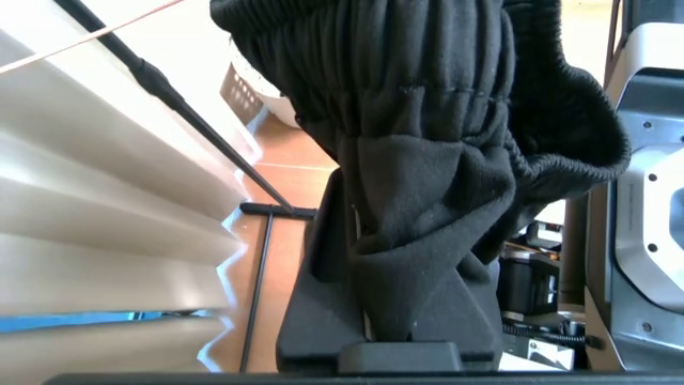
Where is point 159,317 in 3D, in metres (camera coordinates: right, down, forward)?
(-0.472, 0.325, 0.908)

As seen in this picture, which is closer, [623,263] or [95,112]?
[623,263]

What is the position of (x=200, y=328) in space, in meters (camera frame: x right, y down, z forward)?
(-0.427, 0.416, 1.064)

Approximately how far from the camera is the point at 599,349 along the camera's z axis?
28.8 cm

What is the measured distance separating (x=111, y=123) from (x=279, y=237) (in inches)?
27.70

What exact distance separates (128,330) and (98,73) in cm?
54.7

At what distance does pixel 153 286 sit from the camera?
0.83 metres

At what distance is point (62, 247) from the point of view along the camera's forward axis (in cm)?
60.7

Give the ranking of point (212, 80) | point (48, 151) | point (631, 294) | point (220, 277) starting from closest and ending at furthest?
point (631, 294)
point (48, 151)
point (212, 80)
point (220, 277)

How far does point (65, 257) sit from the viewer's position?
611 millimetres

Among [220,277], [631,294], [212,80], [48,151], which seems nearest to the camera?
[631,294]

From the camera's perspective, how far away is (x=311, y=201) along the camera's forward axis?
1.30m

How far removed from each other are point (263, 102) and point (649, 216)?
3.844 ft

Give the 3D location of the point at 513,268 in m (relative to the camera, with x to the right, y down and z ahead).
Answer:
(0.448, 0.194, 0.890)

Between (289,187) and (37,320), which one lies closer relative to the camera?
(37,320)

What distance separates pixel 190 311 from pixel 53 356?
1.410ft

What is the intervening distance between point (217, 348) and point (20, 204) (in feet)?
2.68

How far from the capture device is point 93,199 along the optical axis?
2.141 feet

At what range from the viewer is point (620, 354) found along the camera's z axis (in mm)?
267

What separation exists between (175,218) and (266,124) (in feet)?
2.15

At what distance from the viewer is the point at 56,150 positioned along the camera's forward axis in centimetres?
57.3

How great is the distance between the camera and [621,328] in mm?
278
